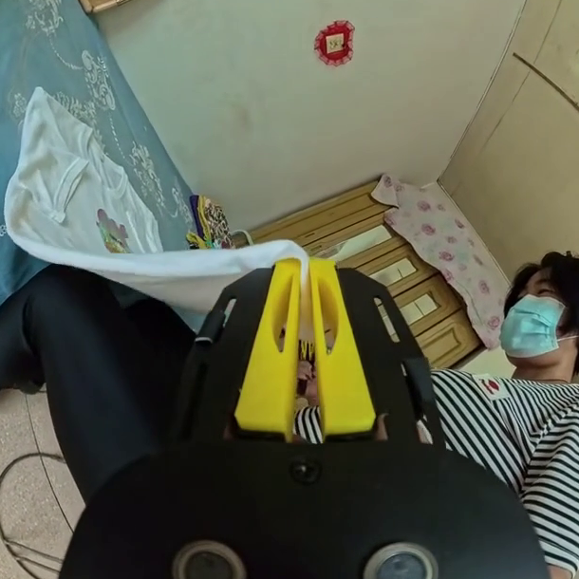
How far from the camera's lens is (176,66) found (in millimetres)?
1295

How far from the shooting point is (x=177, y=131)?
176.0 cm

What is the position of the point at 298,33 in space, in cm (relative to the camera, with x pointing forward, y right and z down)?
(135.5, 3.7, -182.4)

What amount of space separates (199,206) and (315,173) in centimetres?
143.7

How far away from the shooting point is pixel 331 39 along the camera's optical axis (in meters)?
1.45

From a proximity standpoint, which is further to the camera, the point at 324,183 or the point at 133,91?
the point at 324,183

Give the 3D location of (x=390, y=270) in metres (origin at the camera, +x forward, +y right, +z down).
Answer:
(3.013, 1.202, -0.221)

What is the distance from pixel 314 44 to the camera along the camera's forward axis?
4.802 feet

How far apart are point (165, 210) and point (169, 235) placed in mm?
208

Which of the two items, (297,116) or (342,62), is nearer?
(342,62)

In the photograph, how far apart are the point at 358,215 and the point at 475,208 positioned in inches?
73.65

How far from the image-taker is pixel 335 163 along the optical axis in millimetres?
2821

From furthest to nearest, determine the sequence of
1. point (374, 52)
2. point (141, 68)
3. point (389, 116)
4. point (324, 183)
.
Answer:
point (324, 183) > point (389, 116) > point (374, 52) > point (141, 68)

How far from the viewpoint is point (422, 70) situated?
1.87 metres

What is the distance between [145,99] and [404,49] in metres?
2.23

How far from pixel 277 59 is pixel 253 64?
187 mm

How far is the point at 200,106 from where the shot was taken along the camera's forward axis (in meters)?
1.66

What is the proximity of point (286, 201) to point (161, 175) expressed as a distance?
178.7cm

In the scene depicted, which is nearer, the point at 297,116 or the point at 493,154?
the point at 297,116

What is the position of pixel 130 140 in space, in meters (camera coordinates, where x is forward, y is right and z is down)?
(1.140, -0.865, -0.770)

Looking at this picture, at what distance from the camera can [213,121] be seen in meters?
1.82

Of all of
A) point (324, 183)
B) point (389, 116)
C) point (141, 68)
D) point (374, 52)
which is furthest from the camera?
point (324, 183)

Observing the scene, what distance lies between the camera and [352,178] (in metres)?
3.18
